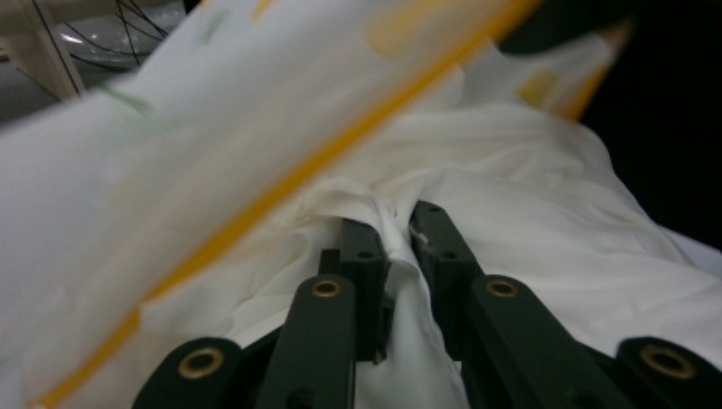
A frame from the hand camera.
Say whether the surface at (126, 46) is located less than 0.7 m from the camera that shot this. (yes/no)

no

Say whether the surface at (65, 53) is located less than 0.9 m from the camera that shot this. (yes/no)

no

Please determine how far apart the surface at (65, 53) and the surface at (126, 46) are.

Around 49.7 cm.

